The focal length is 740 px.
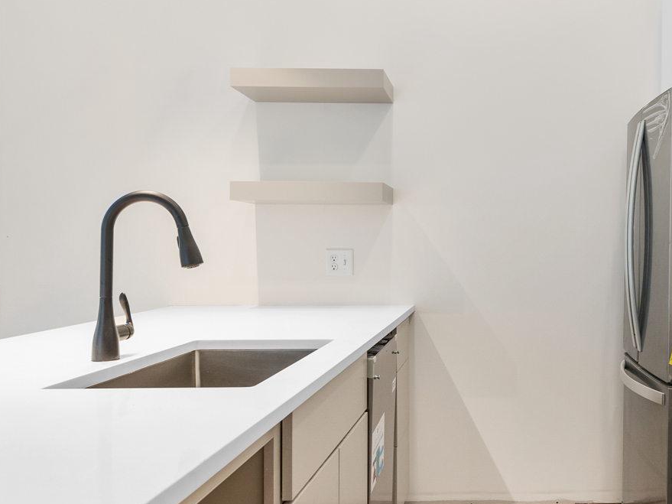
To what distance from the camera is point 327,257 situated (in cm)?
319

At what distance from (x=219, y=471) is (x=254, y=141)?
236 centimetres

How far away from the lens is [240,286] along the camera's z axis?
10.8ft

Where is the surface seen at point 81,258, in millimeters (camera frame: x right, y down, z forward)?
(-1006, 24, 3404)

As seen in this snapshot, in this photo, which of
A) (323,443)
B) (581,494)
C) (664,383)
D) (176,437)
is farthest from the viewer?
(581,494)

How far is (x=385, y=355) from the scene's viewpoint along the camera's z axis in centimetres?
232

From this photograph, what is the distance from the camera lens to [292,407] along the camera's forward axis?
127 centimetres

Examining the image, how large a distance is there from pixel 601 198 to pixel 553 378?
786 mm

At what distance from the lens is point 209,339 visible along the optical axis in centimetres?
216

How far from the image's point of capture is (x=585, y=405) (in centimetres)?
294

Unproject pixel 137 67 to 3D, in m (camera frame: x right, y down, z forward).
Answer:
(-0.79, -0.77, 3.36)

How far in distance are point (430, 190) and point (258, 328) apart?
1044 mm

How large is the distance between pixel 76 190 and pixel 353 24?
1338mm

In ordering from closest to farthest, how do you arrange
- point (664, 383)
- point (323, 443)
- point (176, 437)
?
point (176, 437)
point (323, 443)
point (664, 383)

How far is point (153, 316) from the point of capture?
295 centimetres

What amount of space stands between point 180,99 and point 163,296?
2.71ft

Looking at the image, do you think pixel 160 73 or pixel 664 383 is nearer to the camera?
pixel 664 383

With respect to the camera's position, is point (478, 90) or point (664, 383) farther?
point (478, 90)

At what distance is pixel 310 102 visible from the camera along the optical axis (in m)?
3.20

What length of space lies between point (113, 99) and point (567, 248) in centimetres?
199

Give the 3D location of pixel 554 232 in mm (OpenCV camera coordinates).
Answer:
(914, -84, 2974)

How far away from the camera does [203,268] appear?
3.30m

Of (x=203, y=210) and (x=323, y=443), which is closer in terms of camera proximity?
(x=323, y=443)
